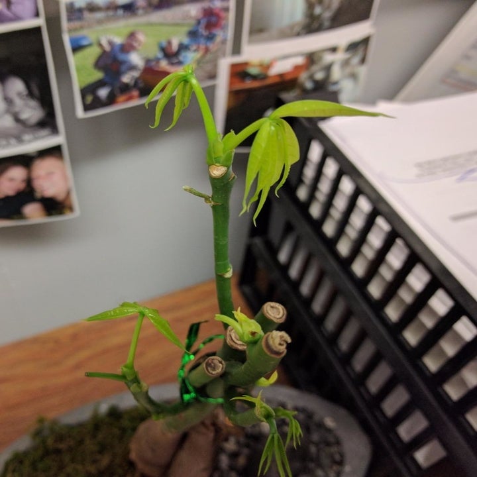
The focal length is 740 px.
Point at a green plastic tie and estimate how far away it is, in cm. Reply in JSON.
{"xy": [189, 357], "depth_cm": 42.6}
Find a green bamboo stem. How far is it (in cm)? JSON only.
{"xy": [222, 234], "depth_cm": 37.5}
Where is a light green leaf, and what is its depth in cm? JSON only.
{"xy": [319, 110], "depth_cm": 30.7}
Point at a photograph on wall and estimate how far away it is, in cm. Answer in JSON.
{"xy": [289, 78], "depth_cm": 58.8}
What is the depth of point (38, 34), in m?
0.462
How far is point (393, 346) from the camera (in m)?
0.522
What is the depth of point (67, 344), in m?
0.723
